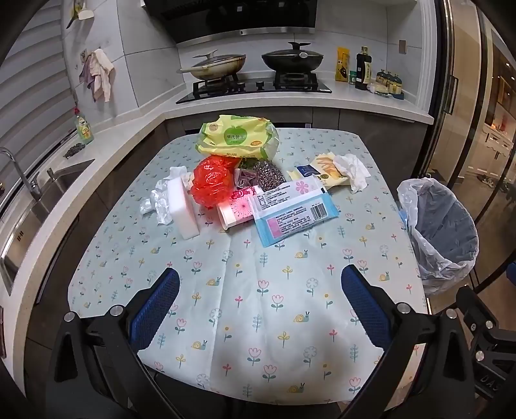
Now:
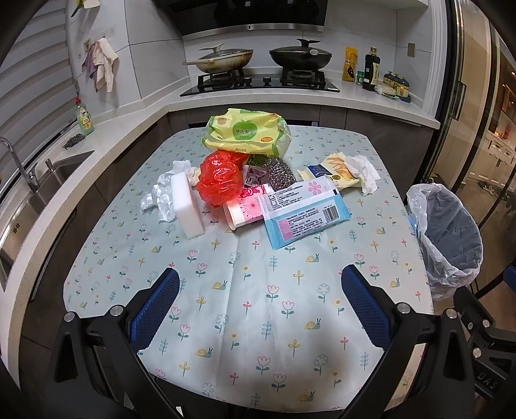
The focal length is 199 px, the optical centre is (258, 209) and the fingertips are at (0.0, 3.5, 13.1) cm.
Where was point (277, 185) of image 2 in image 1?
[266, 186]
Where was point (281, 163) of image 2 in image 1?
[270, 165]
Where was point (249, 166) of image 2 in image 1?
[240, 169]
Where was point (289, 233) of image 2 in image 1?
[278, 231]
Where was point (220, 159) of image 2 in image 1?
[211, 163]
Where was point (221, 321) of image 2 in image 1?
[214, 315]
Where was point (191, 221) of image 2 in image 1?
[187, 223]
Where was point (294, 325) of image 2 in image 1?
[284, 318]
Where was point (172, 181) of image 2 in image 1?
[169, 186]
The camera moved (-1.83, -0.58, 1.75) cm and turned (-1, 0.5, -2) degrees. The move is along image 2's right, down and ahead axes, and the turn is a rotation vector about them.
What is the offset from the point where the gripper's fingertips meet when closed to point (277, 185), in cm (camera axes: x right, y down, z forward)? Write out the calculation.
Match in image 1: (266, 186)
Lens distortion: small
With the camera's turn undone = (266, 186) rotated by (1, -0.5, 2) degrees = (265, 183)
Disparity in x = 265 − 277 = -12 px
Pixels from centre = 265 − 258 = 7 px
Depth = (focal length × move right − pixels from centre × move ahead) ÷ disparity = (199 × (-1.83) − 7 × 1.75) ÷ (-12) = (-364.17 − 12.25) ÷ (-12) = -376.42 ÷ (-12) = 31.4 cm
Right of the camera = (x − centre x) × depth ÷ focal length = (277 − 258) × 31.4 ÷ 199 = 3.0 cm
Down from the camera = (y − centre y) × depth ÷ focal length = (185 − 209) × 31.4 ÷ 199 = -3.8 cm
Offset = (right, down, depth) − fingertips = (3.0, -3.8, 31.4) − (0.0, 3.5, 13.1) = (3.0, -7.3, 18.3) cm
Is that point where the fingertips would close? no
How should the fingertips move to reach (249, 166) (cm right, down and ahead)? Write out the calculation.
Match in image 1: (240, 169)
Lens distortion: small
With the camera's turn undone = (240, 169) rotated by (1, -0.5, 2) degrees = (240, 165)
Disparity in x = 240 − 249 = -9 px, too small to triangulate
Depth ≈ 35.8 cm
Right of the camera ≈ -1.8 cm
Down from the camera ≈ -7.9 cm
Offset = (right, down, depth) − fingertips = (-1.8, -7.9, 35.8) − (0.0, 3.5, 13.1) = (-1.8, -11.4, 22.7) cm
Is that point where the fingertips would close? no
